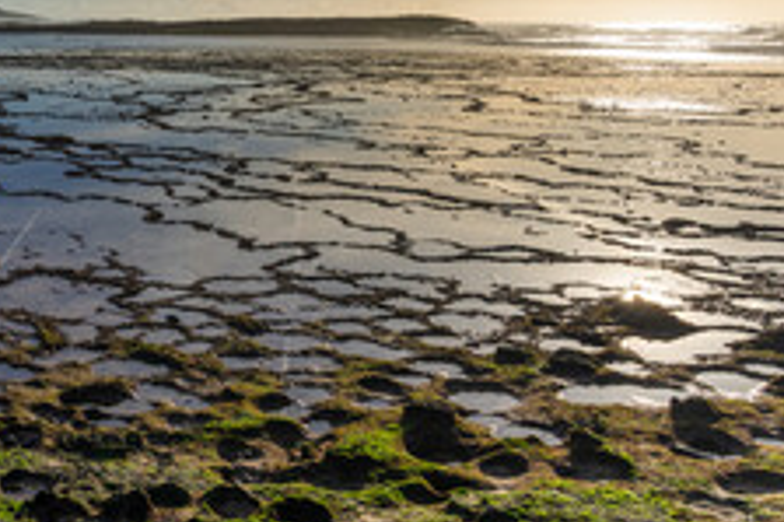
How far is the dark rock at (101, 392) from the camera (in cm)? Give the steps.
Edges: (59, 395), (132, 392)
Real size ≈ 37.6 cm
Apparent size = √((132 − 59)² + (395 − 392)²) = 73 px
Focal length ≈ 920 px
Distance = focal length × real size ÷ apparent size = 920 × 37.6 ÷ 73 = 473.9 cm
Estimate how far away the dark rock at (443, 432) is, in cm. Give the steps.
Edges: (401, 438), (474, 438)
Real size ≈ 34.6 cm
Apparent size = 474 − 401 = 73 px
Distance = focal length × real size ÷ apparent size = 920 × 34.6 ÷ 73 = 436.1 cm
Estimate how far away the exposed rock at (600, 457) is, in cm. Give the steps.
Edges: (566, 454), (635, 468)
Real size ≈ 31.7 cm
Apparent size = √((635 − 566)² + (468 − 454)²) = 70 px
Distance = focal length × real size ÷ apparent size = 920 × 31.7 ÷ 70 = 416.6 cm
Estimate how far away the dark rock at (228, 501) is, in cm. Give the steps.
Edges: (203, 499), (259, 501)
Real size ≈ 22.7 cm
Apparent size = √((259 − 203)² + (501 − 499)²) = 56 px
Distance = focal length × real size ÷ apparent size = 920 × 22.7 ÷ 56 = 372.9 cm
